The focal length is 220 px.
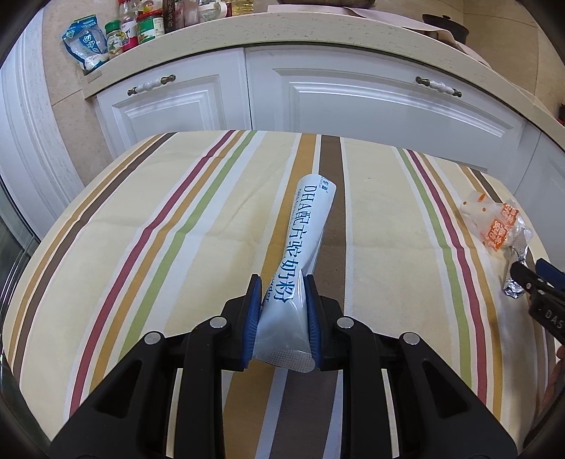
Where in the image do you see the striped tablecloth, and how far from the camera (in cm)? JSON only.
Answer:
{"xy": [159, 230], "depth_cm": 19.7}

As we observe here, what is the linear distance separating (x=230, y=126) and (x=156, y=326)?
40.9 cm

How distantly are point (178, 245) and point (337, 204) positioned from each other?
0.16 meters

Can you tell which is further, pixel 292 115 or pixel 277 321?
pixel 292 115

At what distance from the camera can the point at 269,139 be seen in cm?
32.5

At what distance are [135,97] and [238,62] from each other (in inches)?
10.04

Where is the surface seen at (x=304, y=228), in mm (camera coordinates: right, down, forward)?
(13, 0, 131)

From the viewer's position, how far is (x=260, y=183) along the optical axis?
243mm

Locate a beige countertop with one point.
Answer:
[247,31]

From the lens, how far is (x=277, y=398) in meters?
0.10

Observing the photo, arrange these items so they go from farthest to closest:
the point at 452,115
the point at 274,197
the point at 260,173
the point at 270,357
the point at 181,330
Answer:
the point at 452,115
the point at 260,173
the point at 274,197
the point at 181,330
the point at 270,357

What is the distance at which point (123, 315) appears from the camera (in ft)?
0.44

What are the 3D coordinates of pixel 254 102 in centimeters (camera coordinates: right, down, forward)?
(-5.9, -25.8, 39.4)

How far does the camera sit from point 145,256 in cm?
17.5

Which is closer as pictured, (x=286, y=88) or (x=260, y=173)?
(x=260, y=173)

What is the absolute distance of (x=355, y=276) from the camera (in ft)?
0.52

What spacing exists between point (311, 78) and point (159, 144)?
1.055 ft

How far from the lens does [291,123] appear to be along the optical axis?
0.42 metres

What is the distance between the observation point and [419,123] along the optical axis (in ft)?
1.25

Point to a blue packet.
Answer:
(84, 42)
